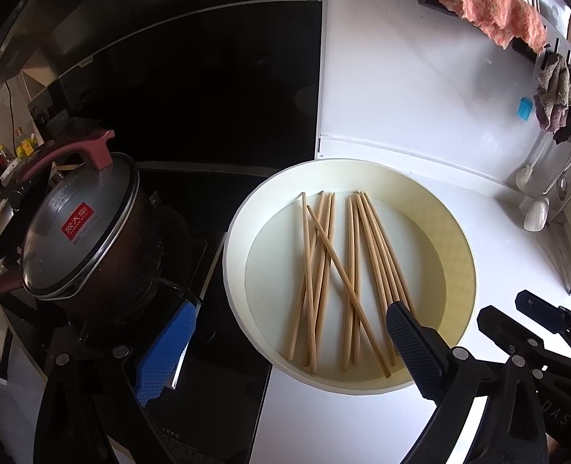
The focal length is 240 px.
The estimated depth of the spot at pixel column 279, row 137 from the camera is 35.5 centimetres.
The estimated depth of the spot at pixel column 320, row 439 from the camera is 18.1 centimetres.
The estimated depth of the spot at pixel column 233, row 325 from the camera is 26.3 centimetres.
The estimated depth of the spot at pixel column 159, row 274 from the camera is 24.3 centimetres.
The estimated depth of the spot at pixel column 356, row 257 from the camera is 28.3 centimetres.
